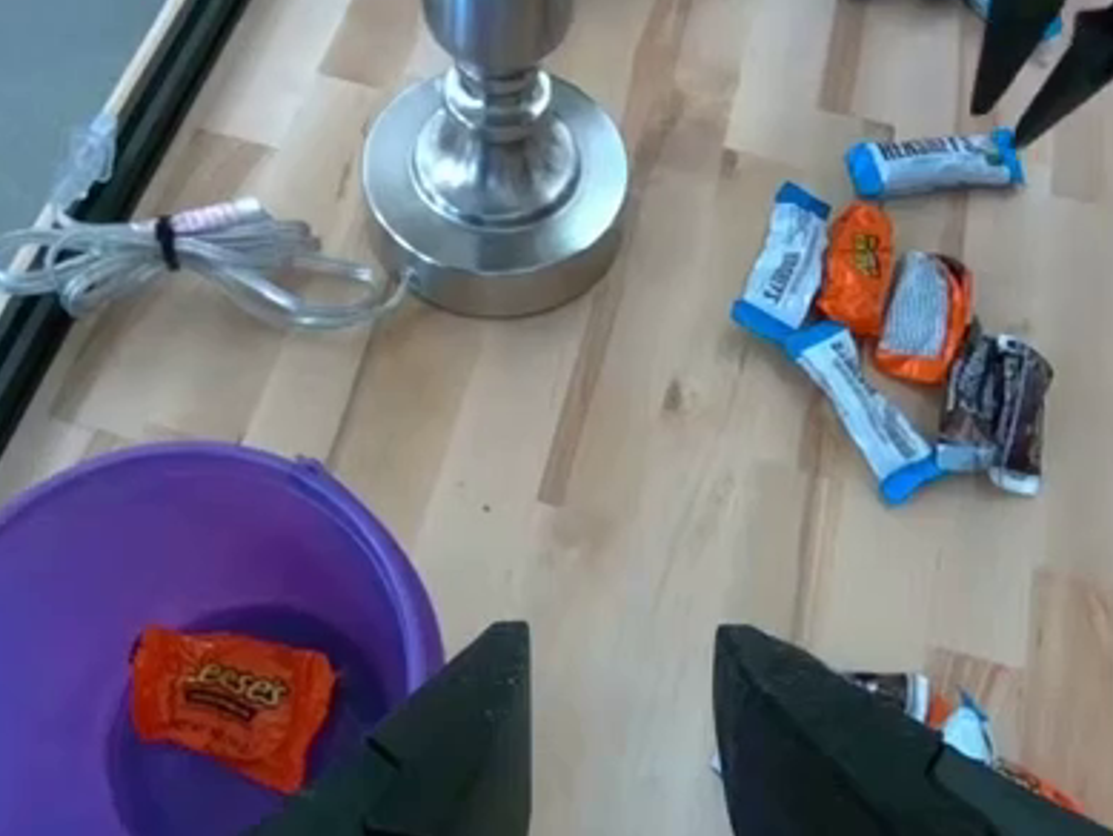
Would you mind estimating how wide the orange-wrapped candy at pixel [233, 691] is? In m, please. Number only. Answer: 0.045
Figure out the length of the orange-wrapped candy at pixel [233, 691]. In m, please. Number only. Answer: 0.073
Say the depth of the purple cup. In m, please. Number only. Answer: 0.326
